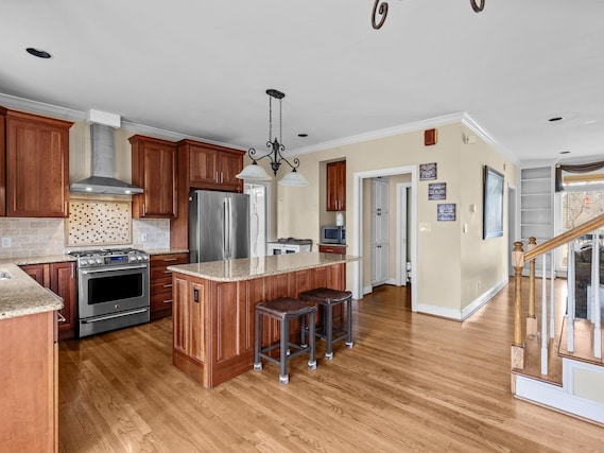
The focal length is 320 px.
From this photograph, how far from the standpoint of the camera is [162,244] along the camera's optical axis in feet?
16.0

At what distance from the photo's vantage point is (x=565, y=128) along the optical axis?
4663 millimetres

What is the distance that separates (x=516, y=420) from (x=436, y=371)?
714 millimetres

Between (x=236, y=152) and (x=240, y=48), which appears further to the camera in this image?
(x=236, y=152)

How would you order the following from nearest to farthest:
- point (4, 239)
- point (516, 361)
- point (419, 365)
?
1. point (516, 361)
2. point (419, 365)
3. point (4, 239)

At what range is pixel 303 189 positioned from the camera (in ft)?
19.5

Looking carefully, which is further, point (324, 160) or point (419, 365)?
point (324, 160)

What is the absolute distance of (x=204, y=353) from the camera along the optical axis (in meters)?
2.53

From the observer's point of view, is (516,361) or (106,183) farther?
(106,183)

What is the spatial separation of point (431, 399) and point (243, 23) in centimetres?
298

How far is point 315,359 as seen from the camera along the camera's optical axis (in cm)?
287

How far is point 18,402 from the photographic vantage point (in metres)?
1.56

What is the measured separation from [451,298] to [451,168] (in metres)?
1.68

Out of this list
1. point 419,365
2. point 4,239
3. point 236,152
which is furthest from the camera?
point 236,152

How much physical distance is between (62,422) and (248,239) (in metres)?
3.32

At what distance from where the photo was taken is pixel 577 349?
7.19ft

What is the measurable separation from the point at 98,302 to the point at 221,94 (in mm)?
2700

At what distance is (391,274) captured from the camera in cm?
632

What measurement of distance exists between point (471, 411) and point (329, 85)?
118 inches

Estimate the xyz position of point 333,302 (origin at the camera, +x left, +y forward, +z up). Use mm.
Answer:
(-298, 2995, -712)

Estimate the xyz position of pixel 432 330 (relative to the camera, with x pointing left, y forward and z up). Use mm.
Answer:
(-1527, 3734, -1215)

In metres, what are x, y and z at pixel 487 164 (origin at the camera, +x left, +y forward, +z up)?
(-2.95, 5.05, 0.98)

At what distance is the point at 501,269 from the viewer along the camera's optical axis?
6078 millimetres
